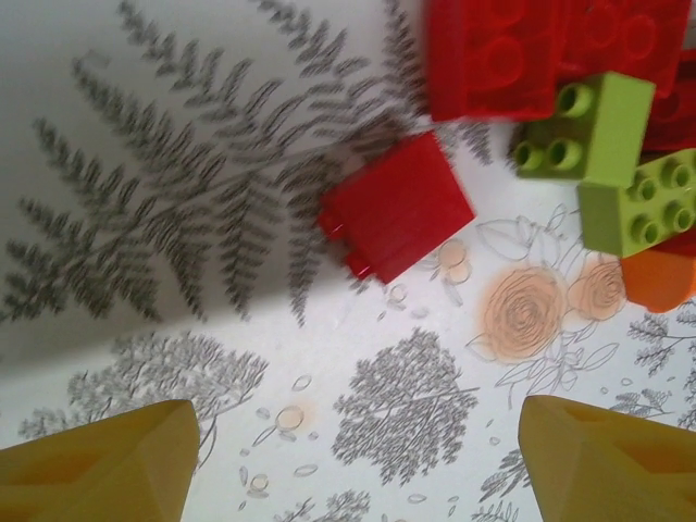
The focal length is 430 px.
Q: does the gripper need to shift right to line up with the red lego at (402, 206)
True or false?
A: true
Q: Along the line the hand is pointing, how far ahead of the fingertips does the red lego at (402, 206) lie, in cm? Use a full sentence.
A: The gripper's remaining advance to be level with the red lego at (402, 206) is 5.1 cm.
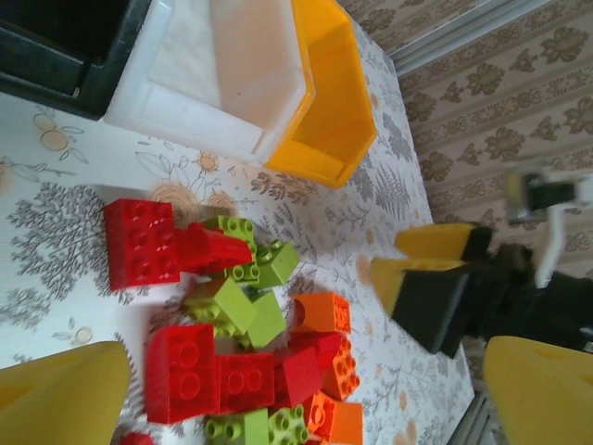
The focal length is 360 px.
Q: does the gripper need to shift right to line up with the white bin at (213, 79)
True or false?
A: false
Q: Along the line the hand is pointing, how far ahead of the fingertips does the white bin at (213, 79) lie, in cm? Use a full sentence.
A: The gripper's remaining advance to be level with the white bin at (213, 79) is 25.2 cm.
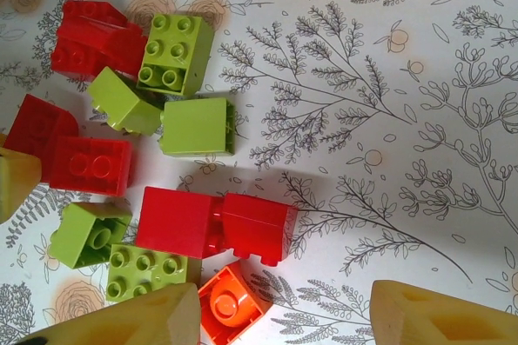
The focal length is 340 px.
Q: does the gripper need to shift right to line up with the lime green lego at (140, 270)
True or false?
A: false
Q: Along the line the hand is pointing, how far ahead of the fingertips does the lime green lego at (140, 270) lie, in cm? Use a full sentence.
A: The gripper's remaining advance to be level with the lime green lego at (140, 270) is 7.2 cm.
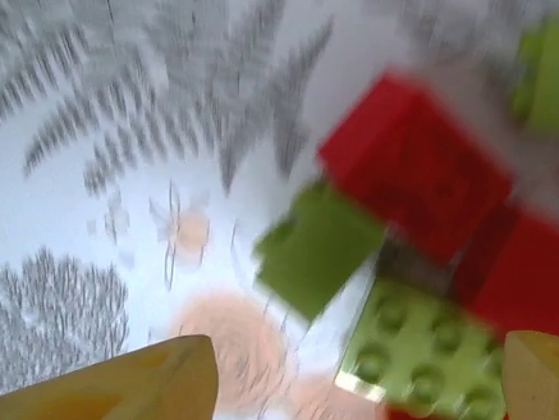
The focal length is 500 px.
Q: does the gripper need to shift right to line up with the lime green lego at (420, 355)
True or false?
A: true
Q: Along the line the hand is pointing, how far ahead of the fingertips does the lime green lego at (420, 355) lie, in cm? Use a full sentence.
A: The gripper's remaining advance to be level with the lime green lego at (420, 355) is 3.3 cm.
